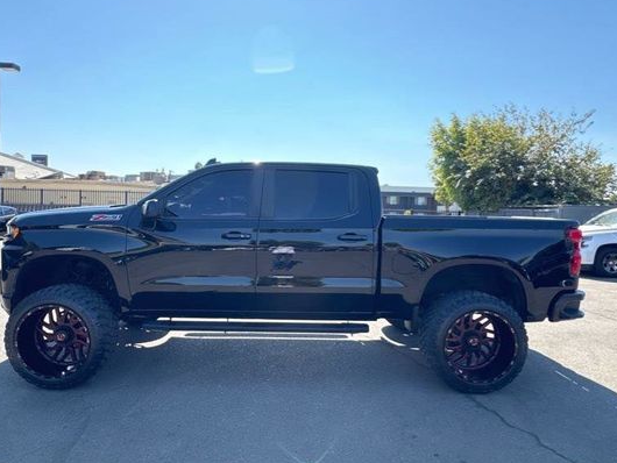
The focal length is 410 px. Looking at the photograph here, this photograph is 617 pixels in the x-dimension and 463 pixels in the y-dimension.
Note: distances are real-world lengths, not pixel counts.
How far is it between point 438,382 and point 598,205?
16.2 m

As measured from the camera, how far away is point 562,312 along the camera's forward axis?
13.0 ft

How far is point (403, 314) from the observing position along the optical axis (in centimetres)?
398

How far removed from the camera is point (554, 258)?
3915 mm

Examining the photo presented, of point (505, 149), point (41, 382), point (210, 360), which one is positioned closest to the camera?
point (41, 382)

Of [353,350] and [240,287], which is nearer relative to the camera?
[240,287]

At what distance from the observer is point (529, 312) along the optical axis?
401cm

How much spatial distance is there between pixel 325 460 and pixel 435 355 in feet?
4.91

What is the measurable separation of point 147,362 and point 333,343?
7.00 feet

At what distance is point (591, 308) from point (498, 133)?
1403 cm

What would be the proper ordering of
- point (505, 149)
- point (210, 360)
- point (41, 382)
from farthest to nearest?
1. point (505, 149)
2. point (210, 360)
3. point (41, 382)

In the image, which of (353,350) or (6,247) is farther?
(353,350)

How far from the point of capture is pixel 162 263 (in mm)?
3729

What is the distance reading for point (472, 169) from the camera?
62.5 ft

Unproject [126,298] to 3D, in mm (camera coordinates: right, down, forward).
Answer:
(-1703, 624, 3769)

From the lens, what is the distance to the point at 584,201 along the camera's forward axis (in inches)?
717

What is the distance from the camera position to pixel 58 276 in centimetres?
397

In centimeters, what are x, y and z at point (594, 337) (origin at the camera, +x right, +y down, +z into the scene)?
(364, 136, 548)

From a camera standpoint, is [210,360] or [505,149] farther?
[505,149]

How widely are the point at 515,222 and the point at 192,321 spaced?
3237 millimetres

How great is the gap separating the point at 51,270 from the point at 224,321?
1.75 metres

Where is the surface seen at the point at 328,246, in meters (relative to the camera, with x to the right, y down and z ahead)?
(0.18, 0.13, 3.78)

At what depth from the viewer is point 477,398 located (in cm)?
376
